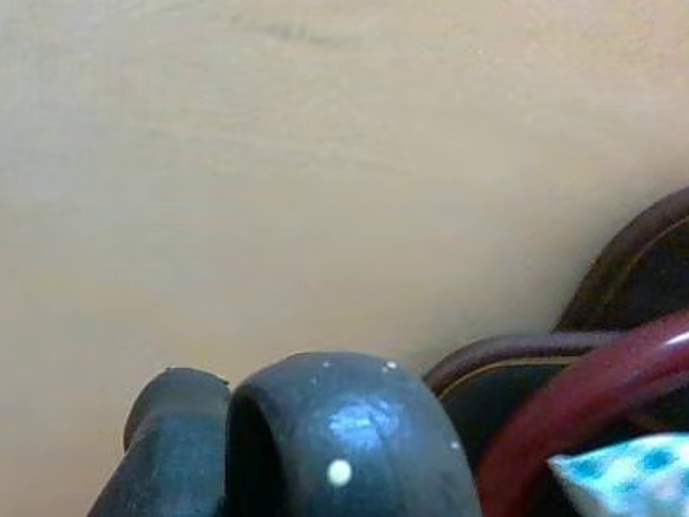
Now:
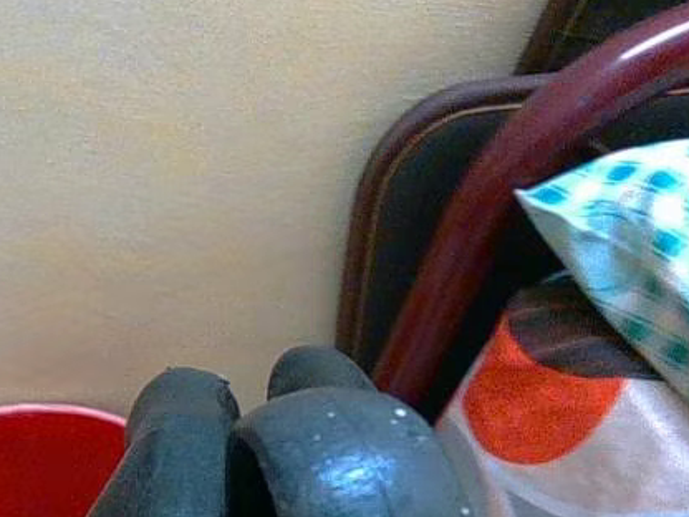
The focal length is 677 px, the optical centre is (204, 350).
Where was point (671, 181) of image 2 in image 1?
out of view
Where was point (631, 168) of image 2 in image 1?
[665, 459]
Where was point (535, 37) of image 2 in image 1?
[578, 296]
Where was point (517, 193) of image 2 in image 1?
[551, 460]
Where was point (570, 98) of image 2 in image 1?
[606, 377]
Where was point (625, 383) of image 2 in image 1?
out of view
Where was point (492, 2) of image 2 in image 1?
[536, 264]
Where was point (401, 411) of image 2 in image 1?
on the gripper
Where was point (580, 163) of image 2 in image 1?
[617, 440]
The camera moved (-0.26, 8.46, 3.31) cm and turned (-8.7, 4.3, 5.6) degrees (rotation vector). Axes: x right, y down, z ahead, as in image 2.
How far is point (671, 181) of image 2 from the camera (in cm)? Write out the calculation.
Same point in image 1: out of view, so can't triangulate
Depth ≈ 38.7 cm
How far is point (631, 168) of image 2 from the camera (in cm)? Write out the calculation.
Same point in image 1: (665, 459)
Lens distortion: small
Without the rotation = (665, 459) rotated by (8.7, -4.3, -5.6) degrees = (594, 312)
Disparity in y = 312 - 168 = 144 px
Pixels from centre = 312 - 350 = -38 px
Depth = (focal length · move down - pixels from centre · move ahead) / disparity = (677 · 8.46 - (-38) · 3.31) / 144 = (5727.42 - (-125.78)) / 144 = 5853.2 / 144 = 40.6 cm
